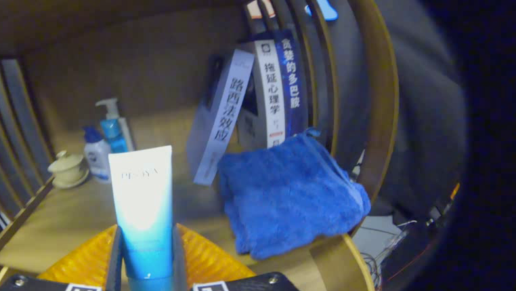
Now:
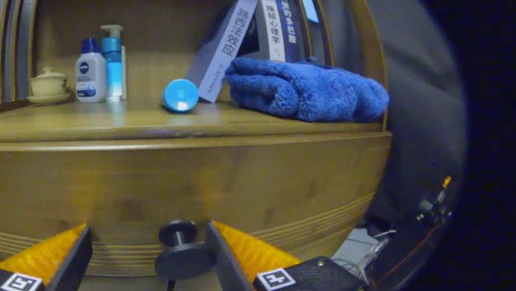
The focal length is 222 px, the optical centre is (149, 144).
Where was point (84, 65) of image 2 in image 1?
[91, 154]
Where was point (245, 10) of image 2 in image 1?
[239, 79]
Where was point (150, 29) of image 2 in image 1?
[146, 88]
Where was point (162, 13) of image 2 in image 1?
[153, 65]
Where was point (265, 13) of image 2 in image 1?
[263, 75]
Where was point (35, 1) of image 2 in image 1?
[21, 73]
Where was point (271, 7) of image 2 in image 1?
[271, 64]
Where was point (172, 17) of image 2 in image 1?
[165, 68]
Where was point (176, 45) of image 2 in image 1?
[176, 101]
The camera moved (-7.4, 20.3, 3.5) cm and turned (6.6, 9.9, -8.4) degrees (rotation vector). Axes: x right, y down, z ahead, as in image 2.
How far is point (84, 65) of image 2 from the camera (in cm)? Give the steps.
In image 1: (91, 154)
Lens distortion: too large to triangulate
Depth by eye ≈ 35.6 cm
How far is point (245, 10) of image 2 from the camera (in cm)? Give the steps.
In image 1: (239, 79)
Lens distortion: too large to triangulate
Depth by eye ≈ 28.4 cm
